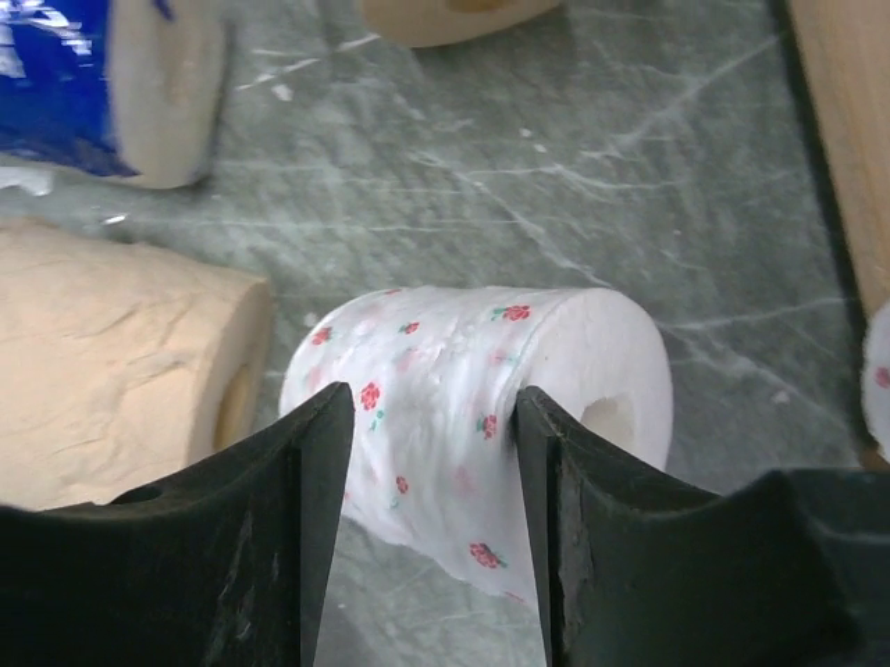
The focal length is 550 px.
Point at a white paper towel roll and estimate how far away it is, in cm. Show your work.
Position in the image: (434, 360)
Opposite edges: (365, 527), (593, 290)
Size in pixels = sqrt((593 - 365)^2 + (527 - 290)^2) = 329 px
Actual size ≈ 11.2 cm
Depth = focal length * actual size / size in pixels = 550 * 11.2 / 329 = 18.7 cm
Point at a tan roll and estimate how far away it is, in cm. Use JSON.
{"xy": [134, 346], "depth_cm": 18.1}
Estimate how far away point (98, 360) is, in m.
0.178
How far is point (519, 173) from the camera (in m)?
0.281
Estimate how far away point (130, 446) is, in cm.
18.0
